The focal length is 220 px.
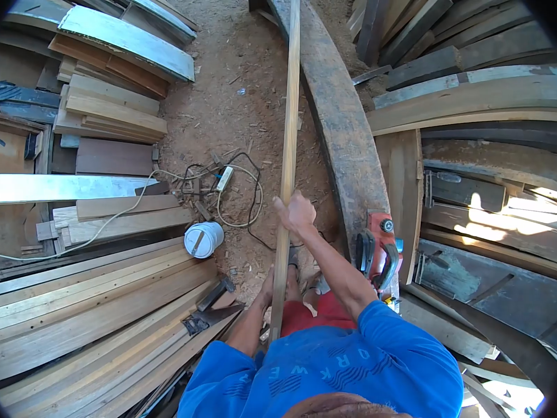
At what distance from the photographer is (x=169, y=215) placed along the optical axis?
3.830ft

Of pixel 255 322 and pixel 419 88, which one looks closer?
pixel 255 322

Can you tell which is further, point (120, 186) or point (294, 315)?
point (120, 186)

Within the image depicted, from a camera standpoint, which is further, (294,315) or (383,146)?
(383,146)

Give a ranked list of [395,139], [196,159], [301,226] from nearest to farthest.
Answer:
[301,226] → [395,139] → [196,159]

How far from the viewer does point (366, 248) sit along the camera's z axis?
625 mm

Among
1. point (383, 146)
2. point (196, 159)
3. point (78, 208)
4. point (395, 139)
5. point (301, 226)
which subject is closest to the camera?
point (301, 226)

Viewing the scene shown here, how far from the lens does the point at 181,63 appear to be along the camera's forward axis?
1.18 m

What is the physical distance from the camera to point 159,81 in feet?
3.93

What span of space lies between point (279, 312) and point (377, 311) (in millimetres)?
322

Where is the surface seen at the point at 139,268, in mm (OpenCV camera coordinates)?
(-655, 279, 835)

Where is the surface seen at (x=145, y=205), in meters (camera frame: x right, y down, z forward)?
(-0.750, -0.022, 1.045)

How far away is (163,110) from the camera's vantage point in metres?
1.31

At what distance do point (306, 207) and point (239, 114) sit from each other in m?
1.04

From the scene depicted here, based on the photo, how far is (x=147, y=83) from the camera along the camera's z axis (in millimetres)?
1123

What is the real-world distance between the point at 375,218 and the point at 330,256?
0.28m

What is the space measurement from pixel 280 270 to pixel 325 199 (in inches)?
31.04

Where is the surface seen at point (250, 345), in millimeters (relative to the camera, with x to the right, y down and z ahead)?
(-68, 350, 466)

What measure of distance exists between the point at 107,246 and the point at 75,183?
0.38 meters

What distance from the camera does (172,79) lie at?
128.8 cm

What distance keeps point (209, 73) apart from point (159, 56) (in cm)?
41.9

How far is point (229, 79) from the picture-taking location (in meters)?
1.32

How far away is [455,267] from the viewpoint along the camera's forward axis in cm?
66.6
